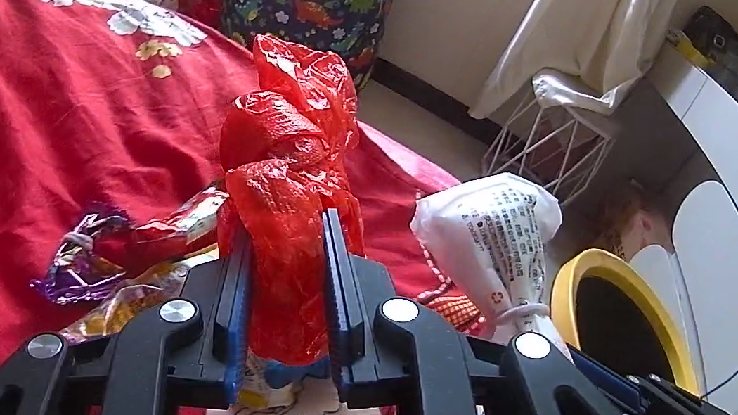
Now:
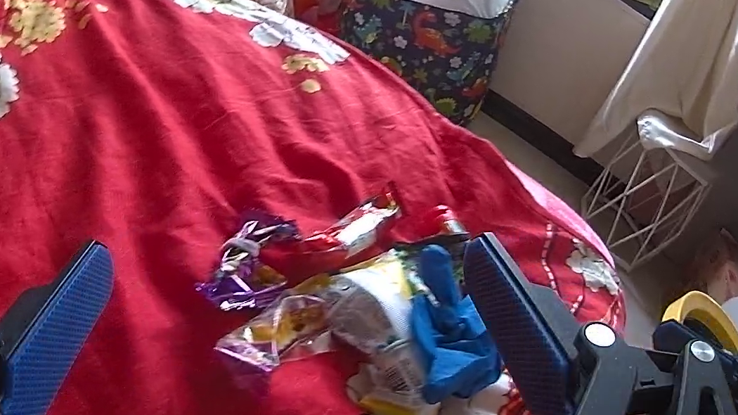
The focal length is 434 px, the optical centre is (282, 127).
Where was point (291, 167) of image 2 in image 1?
[136, 155]
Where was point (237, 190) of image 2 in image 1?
[82, 184]
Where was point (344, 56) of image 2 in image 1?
[200, 38]
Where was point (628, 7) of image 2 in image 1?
out of view
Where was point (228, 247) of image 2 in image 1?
[63, 242]
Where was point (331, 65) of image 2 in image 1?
[186, 48]
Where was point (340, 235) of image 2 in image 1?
[179, 222]
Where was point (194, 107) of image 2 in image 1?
[45, 104]
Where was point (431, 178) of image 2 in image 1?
hidden
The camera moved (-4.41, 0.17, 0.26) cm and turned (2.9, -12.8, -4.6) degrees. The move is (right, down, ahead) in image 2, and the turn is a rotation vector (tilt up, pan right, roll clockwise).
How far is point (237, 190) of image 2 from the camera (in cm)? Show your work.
Same point in image 1: (82, 184)
Lens distortion: too large to triangulate
Depth by eye ≈ 27.7 cm
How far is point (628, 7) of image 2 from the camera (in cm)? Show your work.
Same point in image 1: out of view, so can't triangulate
Depth by eye ≈ 102.2 cm
